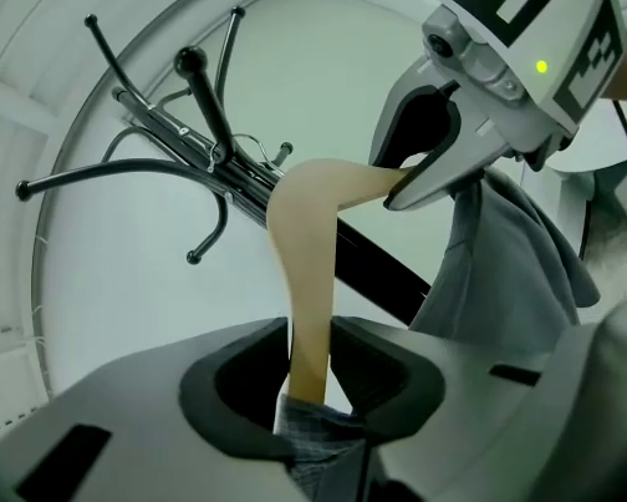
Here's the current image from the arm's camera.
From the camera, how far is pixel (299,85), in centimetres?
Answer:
65.5 cm
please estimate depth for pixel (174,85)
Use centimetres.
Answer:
65.7 cm
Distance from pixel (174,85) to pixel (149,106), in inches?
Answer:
41.0 in
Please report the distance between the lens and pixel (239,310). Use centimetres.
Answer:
61.1 cm
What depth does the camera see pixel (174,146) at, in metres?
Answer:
0.176 m
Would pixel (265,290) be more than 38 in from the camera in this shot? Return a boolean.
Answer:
false
